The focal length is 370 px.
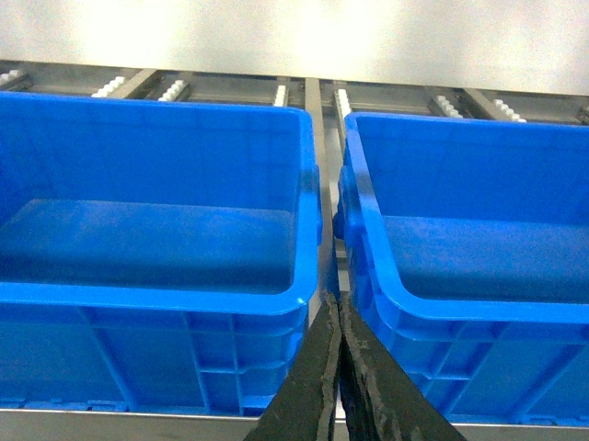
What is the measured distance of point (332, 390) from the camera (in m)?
0.070

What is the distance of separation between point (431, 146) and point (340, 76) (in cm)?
60.9

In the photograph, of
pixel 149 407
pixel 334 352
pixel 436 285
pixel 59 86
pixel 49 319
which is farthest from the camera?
pixel 59 86

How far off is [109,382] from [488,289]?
1.401ft

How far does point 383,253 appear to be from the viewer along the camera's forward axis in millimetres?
262

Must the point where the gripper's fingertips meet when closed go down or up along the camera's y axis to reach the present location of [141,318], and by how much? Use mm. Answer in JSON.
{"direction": "down", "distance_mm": 30}

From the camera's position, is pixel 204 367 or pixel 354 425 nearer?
pixel 354 425

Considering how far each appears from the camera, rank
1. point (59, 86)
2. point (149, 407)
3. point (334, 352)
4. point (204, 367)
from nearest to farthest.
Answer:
point (334, 352), point (204, 367), point (149, 407), point (59, 86)

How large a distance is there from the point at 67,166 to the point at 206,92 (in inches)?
23.23

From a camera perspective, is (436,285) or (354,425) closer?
(354,425)

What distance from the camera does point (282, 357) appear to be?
270 mm

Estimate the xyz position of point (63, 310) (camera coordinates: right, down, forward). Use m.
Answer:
(-0.143, 0.047, 0.225)

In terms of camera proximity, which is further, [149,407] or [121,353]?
[149,407]

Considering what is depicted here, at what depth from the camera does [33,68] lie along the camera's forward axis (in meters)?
1.000

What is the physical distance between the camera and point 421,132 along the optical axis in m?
0.470

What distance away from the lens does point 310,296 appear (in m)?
0.227

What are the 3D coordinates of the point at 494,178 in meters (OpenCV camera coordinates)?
(0.271, -0.075, 0.515)

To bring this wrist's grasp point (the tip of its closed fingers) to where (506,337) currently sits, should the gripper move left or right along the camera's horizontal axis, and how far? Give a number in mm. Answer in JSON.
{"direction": "right", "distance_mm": 125}

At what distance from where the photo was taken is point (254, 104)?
996 mm

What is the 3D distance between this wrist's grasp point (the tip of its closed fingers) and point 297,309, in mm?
132

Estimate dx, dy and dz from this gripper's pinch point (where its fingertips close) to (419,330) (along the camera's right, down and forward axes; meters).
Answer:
(0.068, 0.040, 0.139)

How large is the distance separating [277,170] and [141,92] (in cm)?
61.0

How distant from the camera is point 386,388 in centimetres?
7.0

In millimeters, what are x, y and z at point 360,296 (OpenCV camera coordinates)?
(54, 57, 330)

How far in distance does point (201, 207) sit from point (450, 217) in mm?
371

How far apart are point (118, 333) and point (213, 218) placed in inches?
11.79

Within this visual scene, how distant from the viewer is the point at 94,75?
1.006 m
